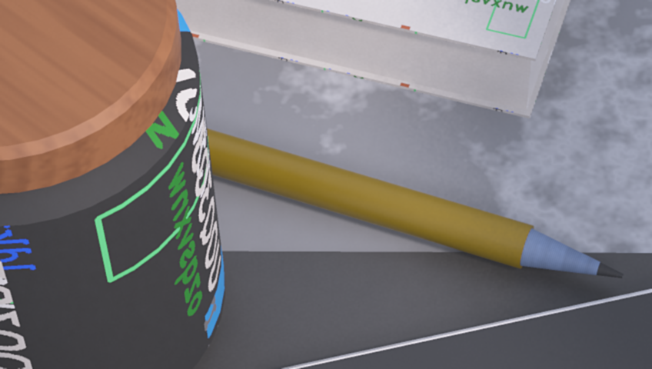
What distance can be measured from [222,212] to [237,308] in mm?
32

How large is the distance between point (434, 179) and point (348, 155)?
2.5cm

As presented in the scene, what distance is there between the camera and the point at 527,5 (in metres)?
0.510

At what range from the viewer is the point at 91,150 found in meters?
0.381

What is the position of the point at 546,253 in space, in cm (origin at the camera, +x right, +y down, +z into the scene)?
(5.7, 1.8, 47.8)

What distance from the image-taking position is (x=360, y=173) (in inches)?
19.99

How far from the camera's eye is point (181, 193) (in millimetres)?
413

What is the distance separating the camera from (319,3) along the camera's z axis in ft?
1.681

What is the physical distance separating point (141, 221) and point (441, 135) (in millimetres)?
135

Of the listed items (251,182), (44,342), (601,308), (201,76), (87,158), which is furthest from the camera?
(201,76)

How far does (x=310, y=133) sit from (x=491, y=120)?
5.1 cm

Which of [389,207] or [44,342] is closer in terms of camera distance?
[44,342]

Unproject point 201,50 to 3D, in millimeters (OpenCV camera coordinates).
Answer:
(-37, -39, 537)

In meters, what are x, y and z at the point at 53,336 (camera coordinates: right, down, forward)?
(-0.062, 0.035, 0.420)

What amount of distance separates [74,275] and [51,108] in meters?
0.044

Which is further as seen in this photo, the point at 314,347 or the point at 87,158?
the point at 314,347

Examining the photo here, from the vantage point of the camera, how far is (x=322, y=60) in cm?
53.1

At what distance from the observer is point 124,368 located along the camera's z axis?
0.439 meters

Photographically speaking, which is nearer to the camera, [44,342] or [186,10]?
[44,342]

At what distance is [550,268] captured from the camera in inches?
18.90

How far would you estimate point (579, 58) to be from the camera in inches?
20.92

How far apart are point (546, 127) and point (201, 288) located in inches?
4.82

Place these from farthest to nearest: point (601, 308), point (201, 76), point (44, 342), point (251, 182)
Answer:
point (201, 76) > point (251, 182) > point (601, 308) > point (44, 342)
